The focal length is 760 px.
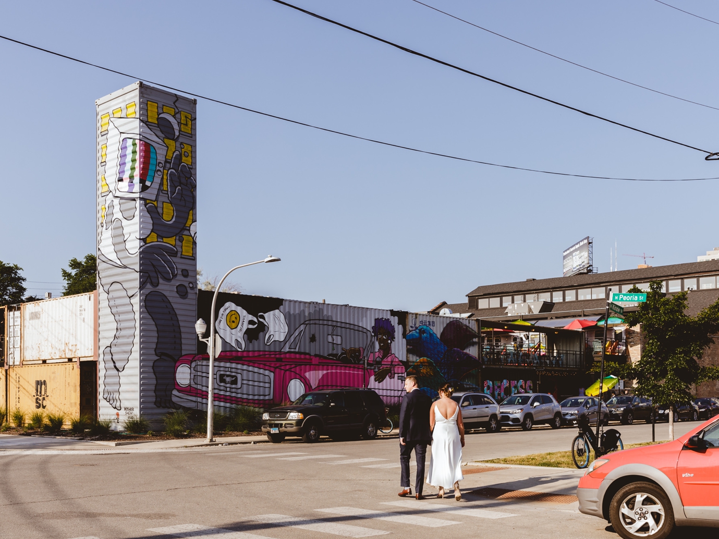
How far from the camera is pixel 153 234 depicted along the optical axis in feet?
95.1

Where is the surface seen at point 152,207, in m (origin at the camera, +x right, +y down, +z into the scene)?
(-7.85, -2.36, 29.06)

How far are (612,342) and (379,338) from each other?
783 inches

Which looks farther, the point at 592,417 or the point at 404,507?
the point at 592,417

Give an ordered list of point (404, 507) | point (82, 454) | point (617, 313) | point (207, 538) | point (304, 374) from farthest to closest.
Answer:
point (304, 374) > point (82, 454) > point (617, 313) > point (404, 507) > point (207, 538)

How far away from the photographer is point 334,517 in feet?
31.8

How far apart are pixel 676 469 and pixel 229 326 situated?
25345mm

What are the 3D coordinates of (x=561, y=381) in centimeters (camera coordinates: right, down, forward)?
(1397, 776, 5210)

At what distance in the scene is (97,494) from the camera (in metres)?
11.8

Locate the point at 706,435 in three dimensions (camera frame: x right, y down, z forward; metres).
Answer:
(3.61, 1.73, 7.80)

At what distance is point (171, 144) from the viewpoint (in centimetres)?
2997

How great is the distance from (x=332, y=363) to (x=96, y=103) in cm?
1534

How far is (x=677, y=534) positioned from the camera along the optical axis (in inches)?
330

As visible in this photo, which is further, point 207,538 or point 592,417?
point 592,417

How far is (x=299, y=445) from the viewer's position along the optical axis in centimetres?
2317

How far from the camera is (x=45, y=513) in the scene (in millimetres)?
9904

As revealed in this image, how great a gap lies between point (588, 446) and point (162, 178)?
2007cm

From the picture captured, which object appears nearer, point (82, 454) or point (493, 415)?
point (82, 454)

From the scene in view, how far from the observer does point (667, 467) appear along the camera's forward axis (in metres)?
7.79

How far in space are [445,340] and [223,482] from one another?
30.4m

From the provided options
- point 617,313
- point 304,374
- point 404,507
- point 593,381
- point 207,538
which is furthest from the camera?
point 593,381

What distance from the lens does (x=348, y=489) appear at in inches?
496

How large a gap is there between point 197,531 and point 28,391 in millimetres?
28045
